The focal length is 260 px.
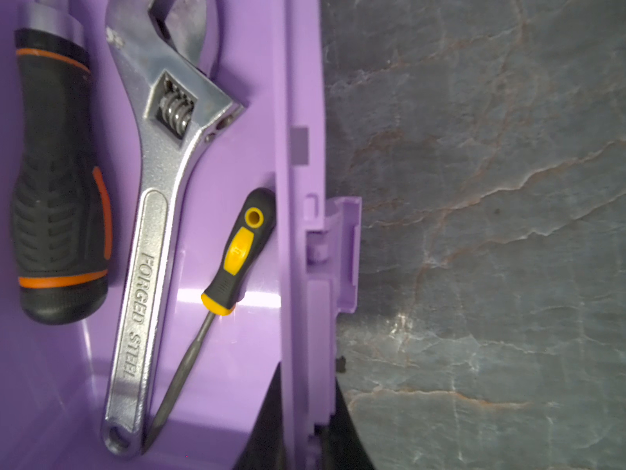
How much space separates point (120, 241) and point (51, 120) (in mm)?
52

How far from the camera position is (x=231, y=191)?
112mm

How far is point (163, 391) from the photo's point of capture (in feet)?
0.417

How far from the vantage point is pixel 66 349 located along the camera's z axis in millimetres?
128

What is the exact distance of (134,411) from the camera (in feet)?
0.409

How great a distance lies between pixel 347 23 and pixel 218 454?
202 mm

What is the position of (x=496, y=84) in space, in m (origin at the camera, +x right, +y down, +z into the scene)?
(0.073, -0.056, 0.108)

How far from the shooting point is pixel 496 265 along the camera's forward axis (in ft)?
0.395

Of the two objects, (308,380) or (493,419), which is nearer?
(308,380)

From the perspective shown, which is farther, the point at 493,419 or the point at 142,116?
the point at 493,419

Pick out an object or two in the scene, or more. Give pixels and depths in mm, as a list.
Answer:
- open purple toolbox (247, 162): 109 mm

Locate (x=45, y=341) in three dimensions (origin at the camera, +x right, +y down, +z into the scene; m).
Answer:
(-0.129, 0.048, 0.120)

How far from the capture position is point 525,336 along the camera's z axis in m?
0.124

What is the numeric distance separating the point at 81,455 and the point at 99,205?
12.2cm

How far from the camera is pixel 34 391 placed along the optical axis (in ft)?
0.389

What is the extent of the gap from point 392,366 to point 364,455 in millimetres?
76

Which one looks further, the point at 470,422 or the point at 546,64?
the point at 470,422

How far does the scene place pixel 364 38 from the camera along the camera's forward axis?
0.110 meters
